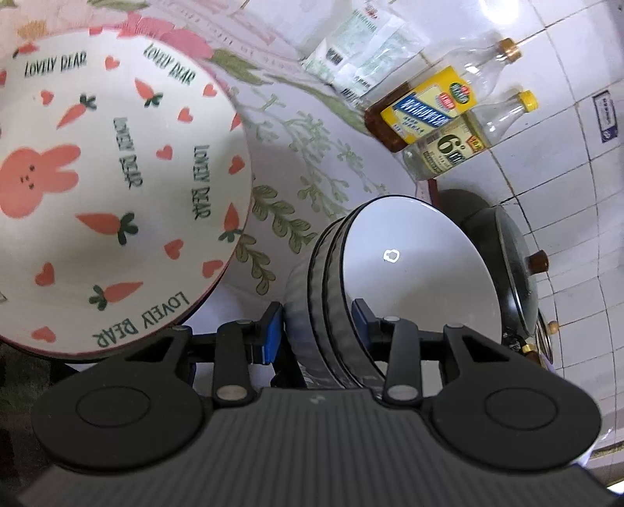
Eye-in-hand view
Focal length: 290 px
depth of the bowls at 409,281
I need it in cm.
19.0 cm.
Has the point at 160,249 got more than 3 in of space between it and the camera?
Yes.
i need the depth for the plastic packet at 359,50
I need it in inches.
12.5 in.
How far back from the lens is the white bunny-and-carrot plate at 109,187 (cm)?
12.8 cm.
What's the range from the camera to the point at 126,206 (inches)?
5.2 in.
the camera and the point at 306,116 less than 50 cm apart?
Yes.
